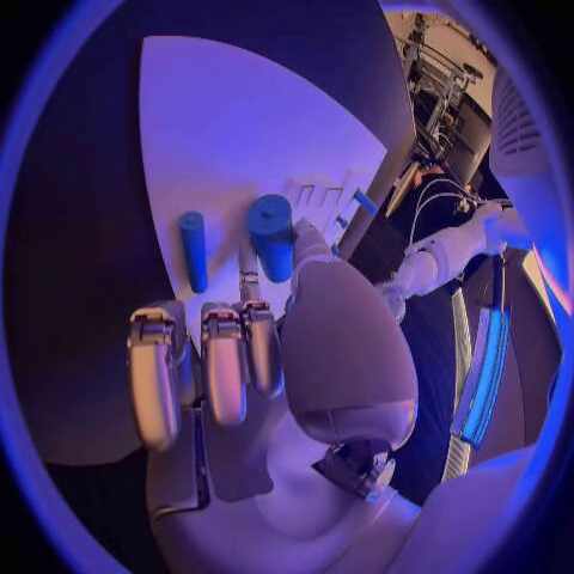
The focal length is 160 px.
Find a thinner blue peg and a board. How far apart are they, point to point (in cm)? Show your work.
Thinner blue peg: pixel (191, 250), depth ~ 8.6 cm
Board: pixel (239, 120), depth ~ 7.1 cm
Offset across the image ~ 6.5 cm
Depth offset = 8.6 - 7.1 = 1.5 cm
Straight-line distance = sqrt(offset across the image**2 + depth offset**2) = sqrt(6.5**2 + 1.5**2) = 6.7 cm
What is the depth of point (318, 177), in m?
0.157
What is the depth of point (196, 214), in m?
0.084
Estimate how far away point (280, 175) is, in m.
0.120
